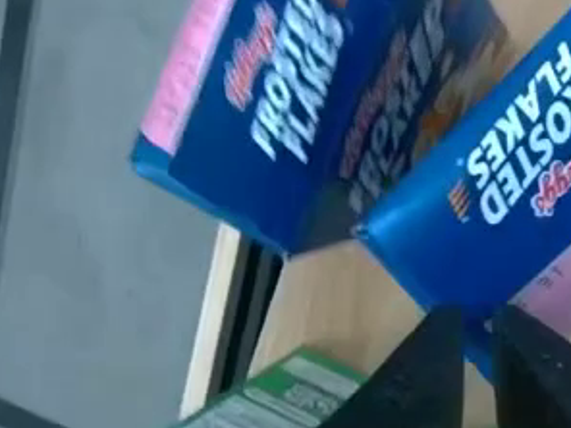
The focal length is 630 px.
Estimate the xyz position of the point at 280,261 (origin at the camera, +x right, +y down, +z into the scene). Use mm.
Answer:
(-1, 21, 290)

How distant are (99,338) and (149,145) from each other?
1435mm

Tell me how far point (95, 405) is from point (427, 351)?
1.55 metres

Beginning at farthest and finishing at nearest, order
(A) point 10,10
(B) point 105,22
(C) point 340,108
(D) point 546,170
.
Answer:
1. (A) point 10,10
2. (B) point 105,22
3. (C) point 340,108
4. (D) point 546,170

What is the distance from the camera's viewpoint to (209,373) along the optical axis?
1.045 feet

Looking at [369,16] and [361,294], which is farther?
[361,294]

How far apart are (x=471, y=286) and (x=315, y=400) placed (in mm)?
123

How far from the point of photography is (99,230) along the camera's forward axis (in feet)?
4.83

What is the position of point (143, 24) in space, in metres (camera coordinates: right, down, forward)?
(-0.283, -0.393, 1.385)

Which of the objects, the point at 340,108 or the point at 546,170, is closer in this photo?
the point at 546,170

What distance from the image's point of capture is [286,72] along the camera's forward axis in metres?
0.12

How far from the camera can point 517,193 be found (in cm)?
10.1

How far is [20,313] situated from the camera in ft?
5.22

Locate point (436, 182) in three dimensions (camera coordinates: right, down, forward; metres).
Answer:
(0.026, -0.006, 0.107)

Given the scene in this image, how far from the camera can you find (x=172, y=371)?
4.617 ft

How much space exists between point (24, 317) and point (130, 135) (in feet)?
1.69

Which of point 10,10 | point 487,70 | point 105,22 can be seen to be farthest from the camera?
point 10,10

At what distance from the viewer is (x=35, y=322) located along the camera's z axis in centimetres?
157.3

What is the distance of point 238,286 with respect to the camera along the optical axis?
30.6 centimetres

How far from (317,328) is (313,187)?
0.14m

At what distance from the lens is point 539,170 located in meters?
0.10

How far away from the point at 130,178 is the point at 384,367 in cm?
138.9

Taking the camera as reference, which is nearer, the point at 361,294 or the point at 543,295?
the point at 543,295
